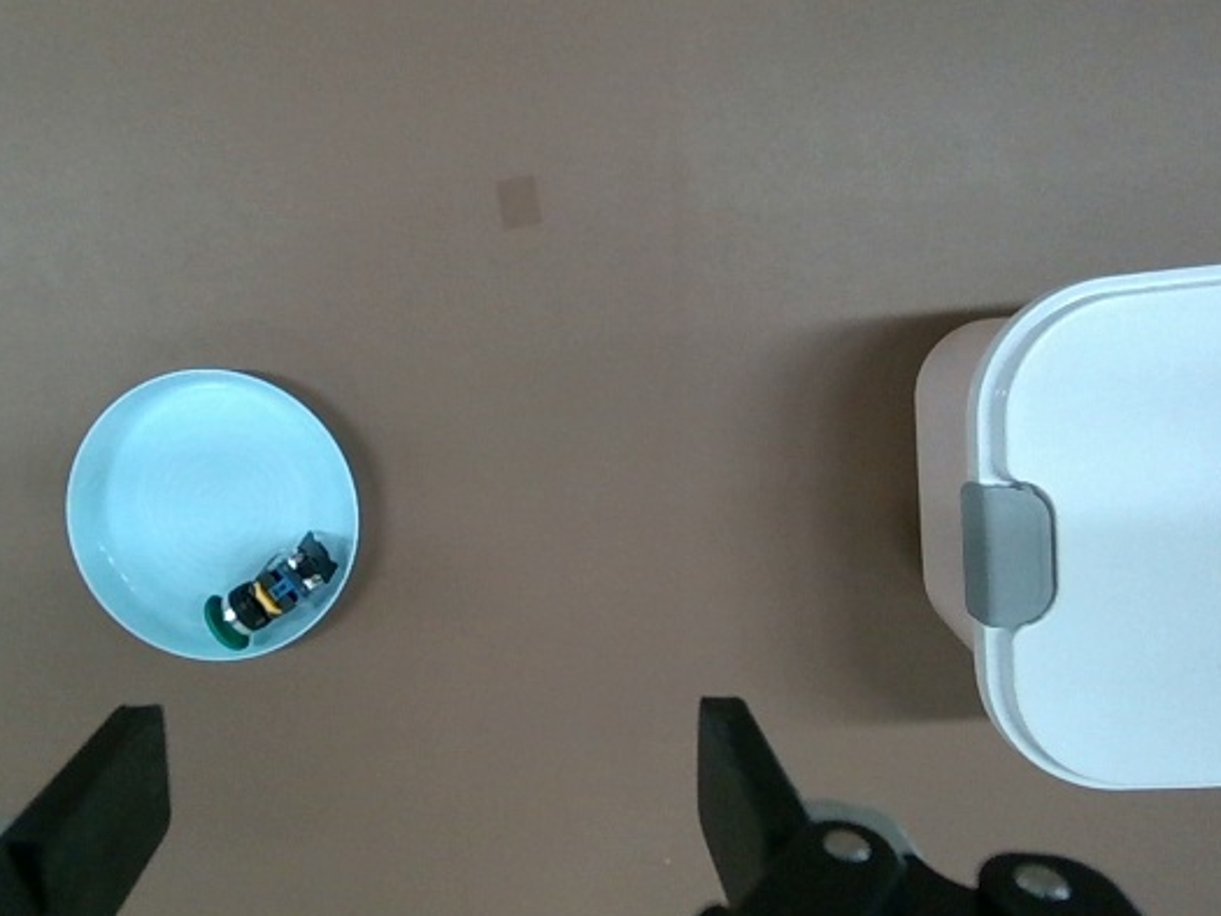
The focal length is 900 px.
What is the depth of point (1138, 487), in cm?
39.2
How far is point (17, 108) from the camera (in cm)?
55.9
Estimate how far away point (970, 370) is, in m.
0.41
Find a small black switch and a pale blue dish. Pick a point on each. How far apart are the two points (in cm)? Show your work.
Small black switch: at (275, 587), depth ~ 53.9 cm
Pale blue dish: at (166, 487), depth ~ 57.6 cm
Offset in the image plane ~ 9.7 cm
Depth offset = 57.6 - 53.9 = 3.7 cm
Total distance = sqrt(offset in the image plane**2 + depth offset**2) = sqrt(9.7**2 + 3.7**2) = 10.4 cm
